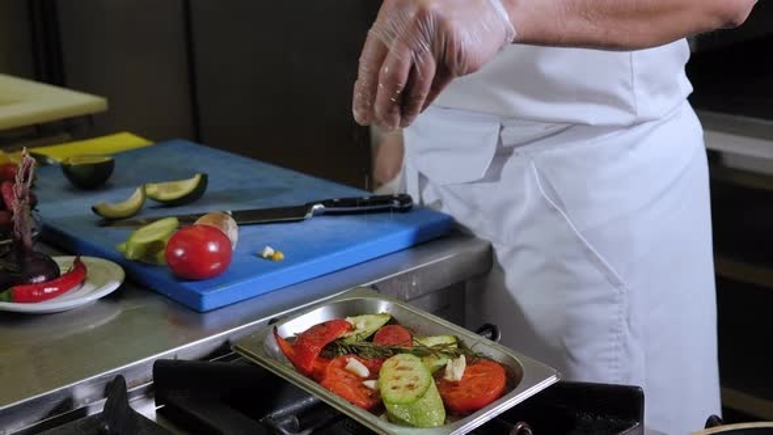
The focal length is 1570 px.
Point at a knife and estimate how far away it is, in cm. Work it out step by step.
Location: (288, 210)
Endpoints: (100, 226), (412, 202)
Span in the image = sqrt((412 - 100)^2 + (226 - 202)^2) = 313 px
True span ≈ 34.1 cm
Depth = focal length * true span / span in the image = 1570 * 34.1 / 313 = 171.0 cm
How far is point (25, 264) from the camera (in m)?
1.502
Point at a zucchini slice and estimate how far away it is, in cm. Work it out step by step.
Location: (419, 410)
Endpoints: (388, 417), (443, 406)
Span in the image = sqrt((443 - 388)^2 + (417 - 406)^2) = 56 px
True span ≈ 4.5 cm
Depth = focal length * true span / span in the image = 1570 * 4.5 / 56 = 126.2 cm
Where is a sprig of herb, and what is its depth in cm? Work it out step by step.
Location: (395, 350)
Endpoints: (325, 349), (482, 355)
Span in the image = sqrt((482 - 325)^2 + (355 - 349)^2) = 157 px
True span ≈ 13.6 cm
Depth = focal length * true span / span in the image = 1570 * 13.6 / 157 = 136.0 cm
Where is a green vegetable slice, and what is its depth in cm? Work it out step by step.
Location: (178, 190)
Endpoints: (147, 194), (206, 185)
Span in the image = sqrt((206 - 147)^2 + (194 - 185)^2) = 60 px
True span ≈ 6.7 cm
Depth = focal length * true span / span in the image = 1570 * 6.7 / 60 = 175.3 cm
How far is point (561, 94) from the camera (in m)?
1.653
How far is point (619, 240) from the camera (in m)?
1.673
